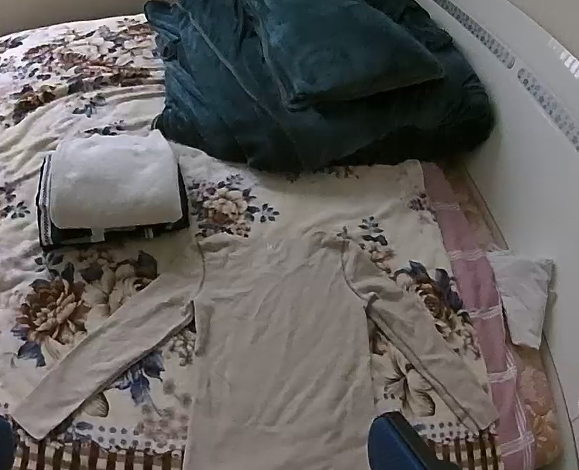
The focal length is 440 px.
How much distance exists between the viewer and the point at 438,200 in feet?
3.81

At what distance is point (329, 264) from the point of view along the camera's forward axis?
96.3 cm

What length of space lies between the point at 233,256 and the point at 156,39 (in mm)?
1001

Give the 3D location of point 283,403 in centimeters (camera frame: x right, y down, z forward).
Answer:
(-0.3, 30.3, 74.1)

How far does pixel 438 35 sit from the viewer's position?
1.21 m

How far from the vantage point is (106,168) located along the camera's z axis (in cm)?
81.5

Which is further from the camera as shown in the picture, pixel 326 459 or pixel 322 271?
pixel 322 271

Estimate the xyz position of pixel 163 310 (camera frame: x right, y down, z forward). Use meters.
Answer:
(-0.250, 0.151, 0.822)

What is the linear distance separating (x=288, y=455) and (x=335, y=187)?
26.72 inches

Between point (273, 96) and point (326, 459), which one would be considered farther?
point (273, 96)

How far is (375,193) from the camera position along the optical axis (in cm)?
113.0

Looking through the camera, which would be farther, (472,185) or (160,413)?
(472,185)

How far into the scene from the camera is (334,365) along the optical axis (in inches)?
31.64

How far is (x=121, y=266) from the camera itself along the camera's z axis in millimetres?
871

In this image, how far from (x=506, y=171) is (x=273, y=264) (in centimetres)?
73.8

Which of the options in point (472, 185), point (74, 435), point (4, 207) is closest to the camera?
point (74, 435)

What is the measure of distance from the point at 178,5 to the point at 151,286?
113.5 centimetres

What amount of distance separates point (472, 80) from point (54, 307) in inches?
49.11

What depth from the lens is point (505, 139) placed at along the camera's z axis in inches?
43.86

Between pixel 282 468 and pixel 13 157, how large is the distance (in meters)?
1.05

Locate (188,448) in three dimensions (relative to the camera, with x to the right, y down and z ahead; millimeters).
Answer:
(-160, 363, 652)

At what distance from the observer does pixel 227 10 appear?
1299 millimetres

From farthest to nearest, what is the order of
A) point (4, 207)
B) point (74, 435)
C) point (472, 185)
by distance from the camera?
point (472, 185) > point (4, 207) > point (74, 435)
